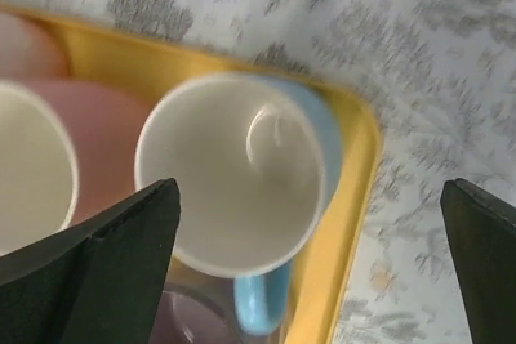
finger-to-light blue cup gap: 15 cm.
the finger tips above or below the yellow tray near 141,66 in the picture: Below.
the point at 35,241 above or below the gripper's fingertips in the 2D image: Below.
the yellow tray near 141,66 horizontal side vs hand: Left.
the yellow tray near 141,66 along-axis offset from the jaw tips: 15 cm.
